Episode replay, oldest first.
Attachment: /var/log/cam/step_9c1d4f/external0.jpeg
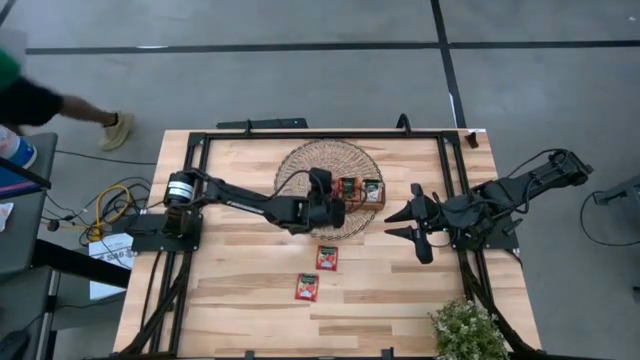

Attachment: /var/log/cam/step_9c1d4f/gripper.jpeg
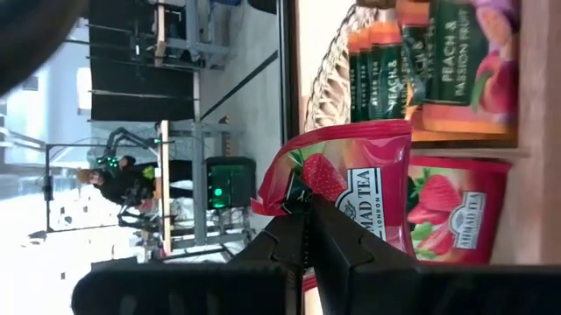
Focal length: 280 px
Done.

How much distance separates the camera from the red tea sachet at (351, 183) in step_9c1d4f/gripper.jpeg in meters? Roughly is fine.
0.1 m.

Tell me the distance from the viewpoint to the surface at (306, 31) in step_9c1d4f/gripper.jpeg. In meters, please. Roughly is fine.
0.4 m.

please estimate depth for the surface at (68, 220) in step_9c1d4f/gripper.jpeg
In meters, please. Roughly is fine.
3.0 m.

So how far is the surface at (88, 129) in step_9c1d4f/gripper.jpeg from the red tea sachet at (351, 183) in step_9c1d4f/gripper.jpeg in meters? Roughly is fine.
3.8 m.

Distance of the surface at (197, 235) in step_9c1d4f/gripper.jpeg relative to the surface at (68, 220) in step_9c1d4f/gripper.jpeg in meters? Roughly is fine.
1.6 m.

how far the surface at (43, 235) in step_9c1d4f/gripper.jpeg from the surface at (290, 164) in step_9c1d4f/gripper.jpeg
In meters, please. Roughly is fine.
3.9 m.

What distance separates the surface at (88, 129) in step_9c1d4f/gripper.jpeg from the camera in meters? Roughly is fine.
3.2 m.

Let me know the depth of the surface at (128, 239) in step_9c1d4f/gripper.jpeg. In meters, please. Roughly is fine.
3.2 m.

